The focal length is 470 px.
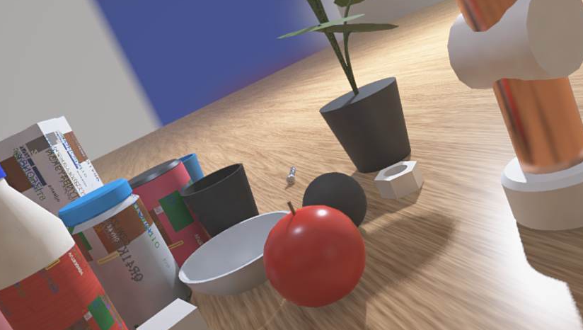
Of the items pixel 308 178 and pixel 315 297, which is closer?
pixel 315 297

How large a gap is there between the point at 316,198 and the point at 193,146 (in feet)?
4.40

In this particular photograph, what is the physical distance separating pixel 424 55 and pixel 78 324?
1148 mm

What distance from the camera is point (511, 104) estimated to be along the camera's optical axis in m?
0.28

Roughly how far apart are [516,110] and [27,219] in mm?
310

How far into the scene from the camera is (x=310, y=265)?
0.29m

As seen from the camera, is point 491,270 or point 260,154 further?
point 260,154

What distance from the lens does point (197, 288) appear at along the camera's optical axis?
1.256 ft

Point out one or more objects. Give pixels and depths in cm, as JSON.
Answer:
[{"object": "jar", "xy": [125, 252], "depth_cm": 38.6}, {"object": "bowl", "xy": [231, 257], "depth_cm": 45.8}, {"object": "cup", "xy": [221, 199], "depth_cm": 46.9}, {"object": "nut", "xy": [399, 181], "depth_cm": 43.9}]

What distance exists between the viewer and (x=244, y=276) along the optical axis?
0.37m

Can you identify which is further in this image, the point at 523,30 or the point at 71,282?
the point at 71,282

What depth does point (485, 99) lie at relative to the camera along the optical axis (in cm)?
62.3

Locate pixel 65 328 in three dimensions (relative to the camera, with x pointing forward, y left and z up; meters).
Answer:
(0.303, 0.145, -0.104)

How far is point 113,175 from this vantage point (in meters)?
2.01

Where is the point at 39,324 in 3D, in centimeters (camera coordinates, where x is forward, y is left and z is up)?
(29.8, 15.9, -10.1)

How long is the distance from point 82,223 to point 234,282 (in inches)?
5.21

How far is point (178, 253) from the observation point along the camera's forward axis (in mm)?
511

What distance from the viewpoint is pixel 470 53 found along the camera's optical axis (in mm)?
282
